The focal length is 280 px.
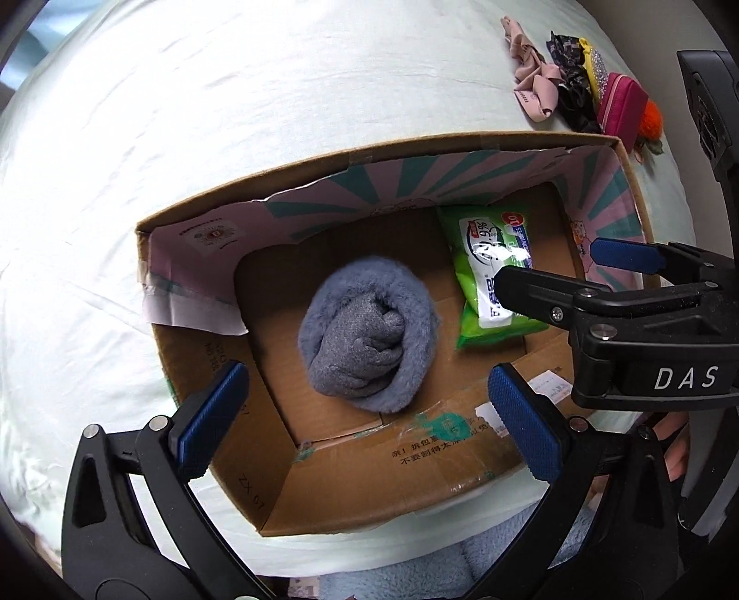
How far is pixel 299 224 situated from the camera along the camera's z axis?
0.154m

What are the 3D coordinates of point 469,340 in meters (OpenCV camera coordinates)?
(0.065, 0.034, 0.175)

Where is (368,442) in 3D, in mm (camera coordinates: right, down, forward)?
(0, 102, 169)

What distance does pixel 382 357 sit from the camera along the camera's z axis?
14.8 centimetres

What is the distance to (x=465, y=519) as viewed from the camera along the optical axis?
0.184 metres

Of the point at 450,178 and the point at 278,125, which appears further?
the point at 278,125

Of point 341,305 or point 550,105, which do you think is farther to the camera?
point 550,105

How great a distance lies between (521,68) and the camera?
194 mm

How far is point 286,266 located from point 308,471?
0.137 meters

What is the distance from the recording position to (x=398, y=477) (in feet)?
0.413

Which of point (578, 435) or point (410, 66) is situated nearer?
point (578, 435)

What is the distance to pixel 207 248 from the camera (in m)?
0.137

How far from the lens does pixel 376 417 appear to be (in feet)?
0.618

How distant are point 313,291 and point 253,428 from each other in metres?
0.096

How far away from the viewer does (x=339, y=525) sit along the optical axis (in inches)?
4.00

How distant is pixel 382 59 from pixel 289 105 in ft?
0.298

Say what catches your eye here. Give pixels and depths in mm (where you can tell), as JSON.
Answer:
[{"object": "rolled grey-blue fuzzy cloth", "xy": [370, 332], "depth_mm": 144}, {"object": "magenta pouch", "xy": [621, 104]}, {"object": "open cardboard box", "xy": [416, 465], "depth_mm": 131}, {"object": "pink cloth", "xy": [530, 78], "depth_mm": 193}]

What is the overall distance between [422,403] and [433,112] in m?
0.219
